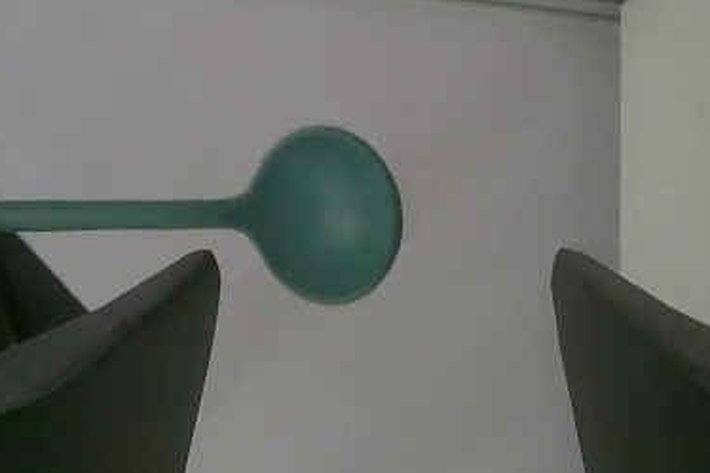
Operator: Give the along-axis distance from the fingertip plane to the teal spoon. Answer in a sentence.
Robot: In the gripper's forward direction, the gap from the tips to the teal spoon measures 18 mm.
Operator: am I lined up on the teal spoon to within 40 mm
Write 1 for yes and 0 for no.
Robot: 1
